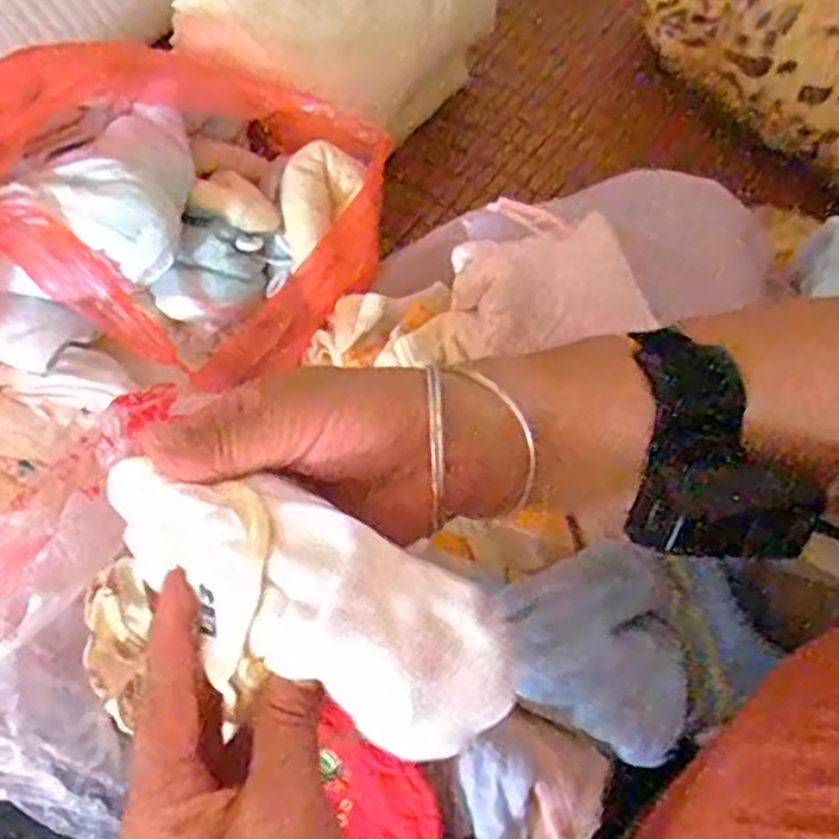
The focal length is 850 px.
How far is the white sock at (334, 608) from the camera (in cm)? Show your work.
Edge pixels: (125, 551), (515, 661)
Actual span ≈ 13.5 cm
Span in the image = sqrt((515 - 125)^2 + (661 - 551)^2) = 405 px
Depth = focal length * actual span / span in the image = 850 * 13.5 / 405 = 28.3 cm
